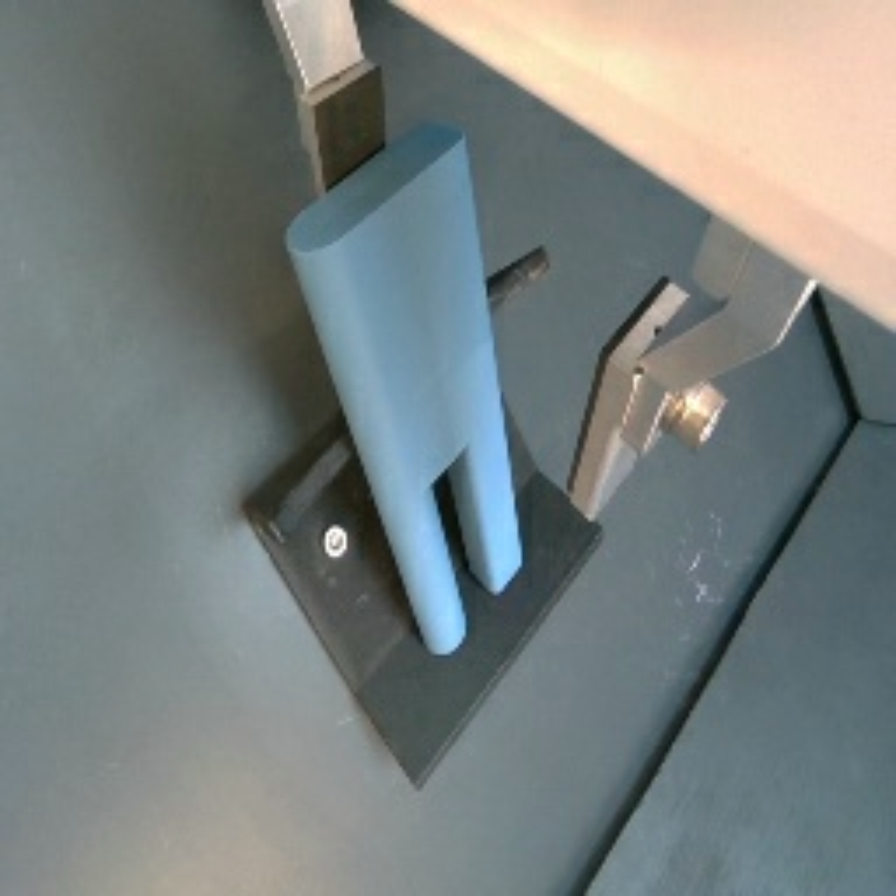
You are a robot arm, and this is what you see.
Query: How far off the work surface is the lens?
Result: Roughly 23.4 centimetres.
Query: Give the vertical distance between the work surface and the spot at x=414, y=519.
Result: Roughly 6.4 centimetres.
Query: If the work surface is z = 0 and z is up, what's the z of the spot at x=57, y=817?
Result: Roughly 0.0 centimetres.
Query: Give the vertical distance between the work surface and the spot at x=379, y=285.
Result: Roughly 10.2 centimetres.
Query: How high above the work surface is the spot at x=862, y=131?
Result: Roughly 19.9 centimetres.
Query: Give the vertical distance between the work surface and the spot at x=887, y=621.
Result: Roughly 5.2 centimetres.
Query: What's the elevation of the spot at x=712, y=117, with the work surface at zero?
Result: Roughly 18.5 centimetres.
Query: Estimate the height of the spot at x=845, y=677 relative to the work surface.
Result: Roughly 4.8 centimetres.
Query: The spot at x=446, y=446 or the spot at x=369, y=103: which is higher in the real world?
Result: The spot at x=369, y=103.
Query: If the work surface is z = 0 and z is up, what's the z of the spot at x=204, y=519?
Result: Roughly 0.0 centimetres.
